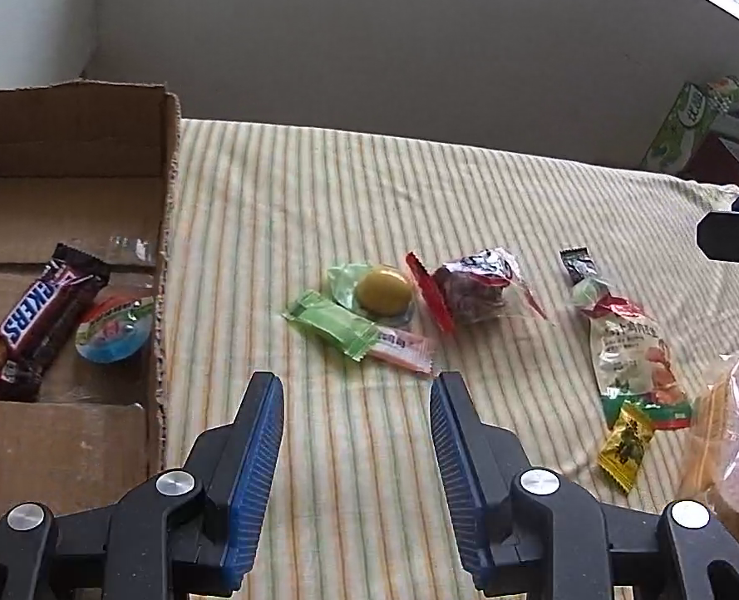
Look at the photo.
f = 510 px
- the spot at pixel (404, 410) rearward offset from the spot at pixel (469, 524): 163 millimeters
